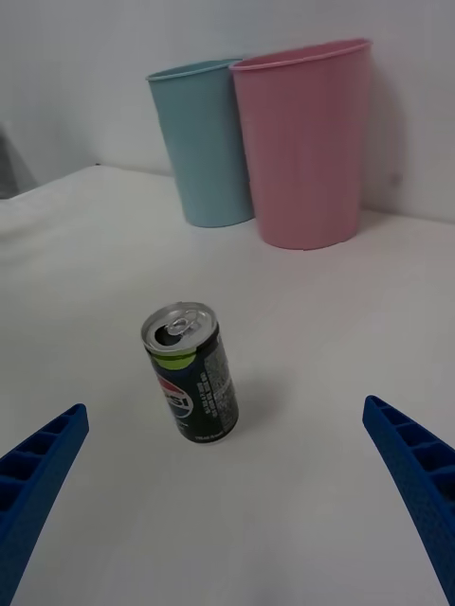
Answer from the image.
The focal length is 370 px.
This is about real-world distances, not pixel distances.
I'd like to know the distance between the point at (116, 531) and the point at (180, 394). approx. 4.0 inches
I need to know: is the point at (116, 531) nearer the camera than the point at (52, 172) is? Return a boolean. true
which is nearer, the point at (180, 394) or the point at (81, 229) the point at (180, 394)
